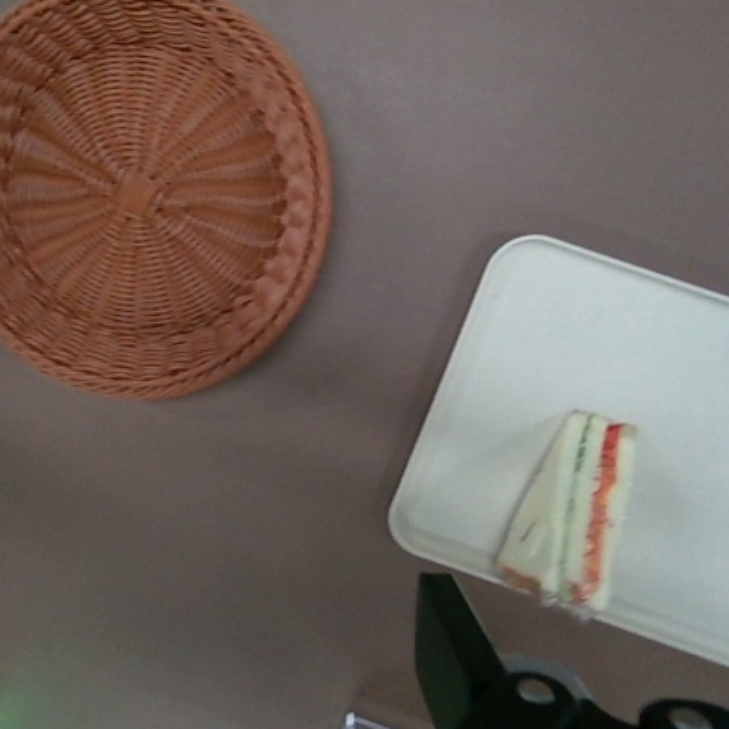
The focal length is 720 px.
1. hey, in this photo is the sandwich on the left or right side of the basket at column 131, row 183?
Right
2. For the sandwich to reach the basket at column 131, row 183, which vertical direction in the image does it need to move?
Up
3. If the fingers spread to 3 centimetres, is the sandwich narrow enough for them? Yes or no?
No
